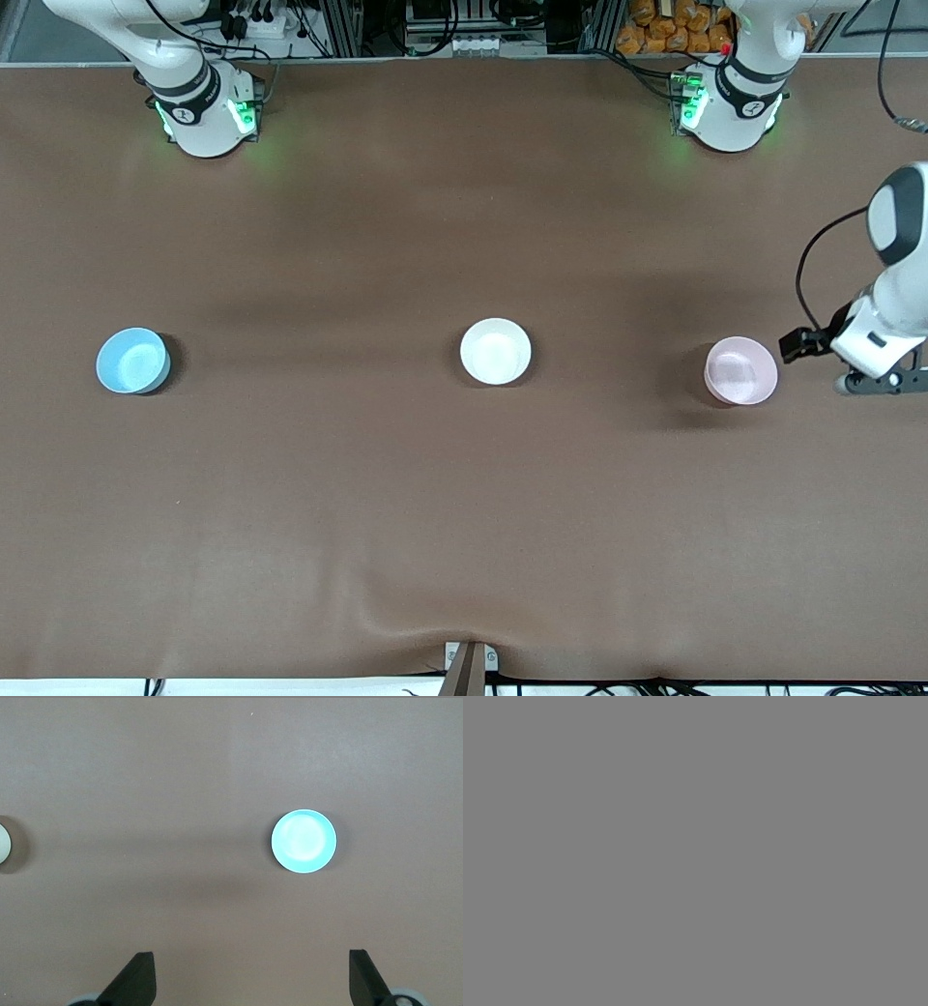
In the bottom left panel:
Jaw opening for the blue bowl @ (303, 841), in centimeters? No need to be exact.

12 cm

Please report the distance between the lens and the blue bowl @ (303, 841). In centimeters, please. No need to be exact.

64 cm

